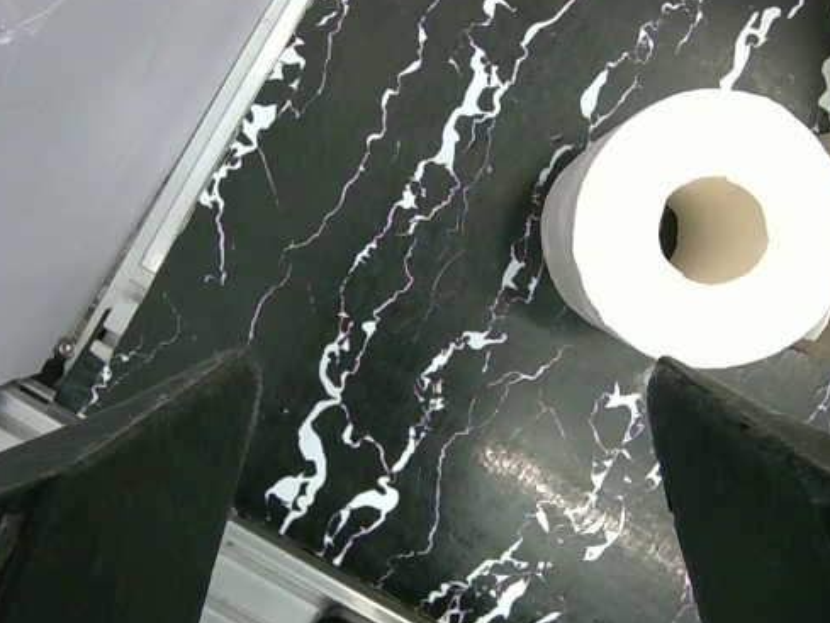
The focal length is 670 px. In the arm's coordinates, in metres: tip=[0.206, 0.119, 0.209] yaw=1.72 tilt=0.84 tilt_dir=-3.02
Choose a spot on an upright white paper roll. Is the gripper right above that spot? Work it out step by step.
Upright white paper roll: at (698, 235)
Spot straight below the gripper: (442, 304)
Error right in the picture ~ 0.119 m
Error up in the picture ~ 0.036 m
Picture right, in the arm's axes = (cos(yaw), sin(yaw)) = (cos(1.72), sin(1.72)) = (-0.149, 0.989)
Picture up, in the arm's axes = (-sin(yaw), cos(yaw)) = (-0.989, -0.149)
Move = error right * picture right + error up * picture up = 0.119 * (-0.149, 0.989) + 0.036 * (-0.989, -0.149) = (-0.053, 0.112) m
Target = tip + move = (0.206, 0.119) + (-0.053, 0.112) = (0.153, 0.231) m
Distance to move = sqrt((-0.053)**2 + 0.112**2) = 0.124 m
Lined up (within 0.02 m)? 0.124 >= 0.02, so no
